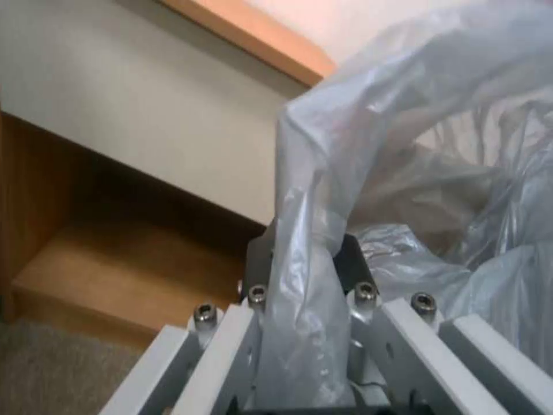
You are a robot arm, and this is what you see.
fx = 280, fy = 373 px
please estimate depth for the spot at pixel (291, 42) ~15.0 in
How far is the spot at pixel (135, 121) from where the picture was taken? ~12.5 in
i need the depth for the spot at pixel (171, 177) ~13.6 in
Between the spot at pixel (174, 350) and the spot at pixel (129, 136), what's closest to the camera? the spot at pixel (174, 350)
Would you say the spot at pixel (129, 240) sits under 10 in away from the camera? no
How far is the spot at pixel (15, 359) from where the picture was taken? ~16.0 in
